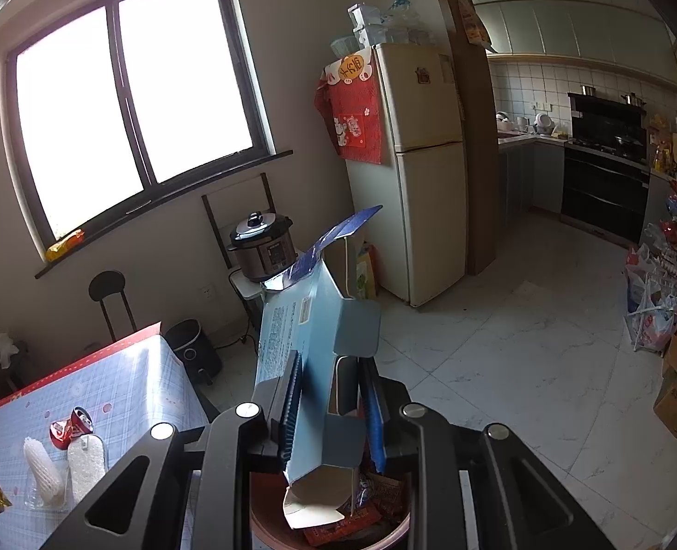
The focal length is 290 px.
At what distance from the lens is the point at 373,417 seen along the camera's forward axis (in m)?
0.078

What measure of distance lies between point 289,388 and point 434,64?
4.807ft

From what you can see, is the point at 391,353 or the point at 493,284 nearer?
the point at 391,353

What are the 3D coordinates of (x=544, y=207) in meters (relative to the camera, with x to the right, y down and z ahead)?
(2.066, -0.693, 2.249)

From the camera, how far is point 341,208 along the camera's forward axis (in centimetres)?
176.1

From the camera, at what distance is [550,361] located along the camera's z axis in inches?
40.94

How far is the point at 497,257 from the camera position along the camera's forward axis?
1.856 metres

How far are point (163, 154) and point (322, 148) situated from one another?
0.899 metres

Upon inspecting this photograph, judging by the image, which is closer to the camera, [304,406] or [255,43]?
[304,406]

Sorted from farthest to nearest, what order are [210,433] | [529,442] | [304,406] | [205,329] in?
[205,329] > [529,442] > [304,406] > [210,433]

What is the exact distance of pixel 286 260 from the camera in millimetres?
1248

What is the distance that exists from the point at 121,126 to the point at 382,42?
1.319 meters

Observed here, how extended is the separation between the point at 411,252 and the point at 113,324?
162.8 cm

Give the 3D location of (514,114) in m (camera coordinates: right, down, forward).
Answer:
(2.030, -1.847, 2.421)

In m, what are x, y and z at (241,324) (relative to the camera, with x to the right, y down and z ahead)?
(-0.586, 0.301, 1.640)

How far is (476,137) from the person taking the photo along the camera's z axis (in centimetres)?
130.4

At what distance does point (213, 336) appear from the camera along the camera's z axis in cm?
157.4

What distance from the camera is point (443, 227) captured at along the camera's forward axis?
1.424 m

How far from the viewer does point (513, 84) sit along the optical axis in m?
2.227

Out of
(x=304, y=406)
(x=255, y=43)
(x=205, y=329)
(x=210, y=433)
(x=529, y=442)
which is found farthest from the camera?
(x=205, y=329)

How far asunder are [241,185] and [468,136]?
4.097 feet

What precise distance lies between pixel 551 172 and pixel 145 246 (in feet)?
10.541
